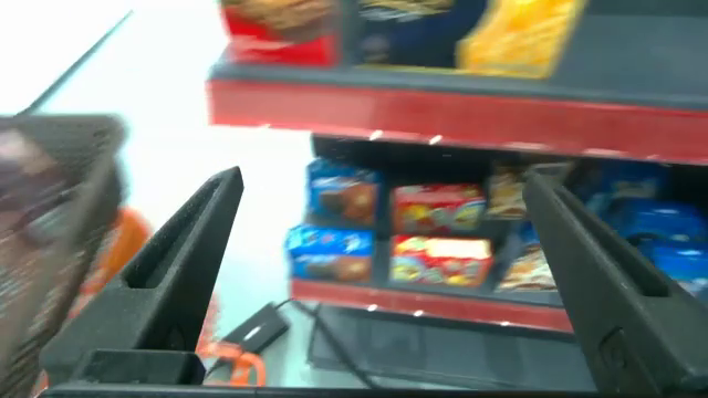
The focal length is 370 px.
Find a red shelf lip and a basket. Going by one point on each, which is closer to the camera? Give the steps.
Red shelf lip: at (551, 126), depth ~ 29.4 cm
Basket: at (80, 138), depth ~ 37.1 cm
Comparison: 29.4 < 37.1
Closer: red shelf lip
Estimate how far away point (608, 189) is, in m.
0.600
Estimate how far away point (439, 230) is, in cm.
65.0
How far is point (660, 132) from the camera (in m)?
0.289
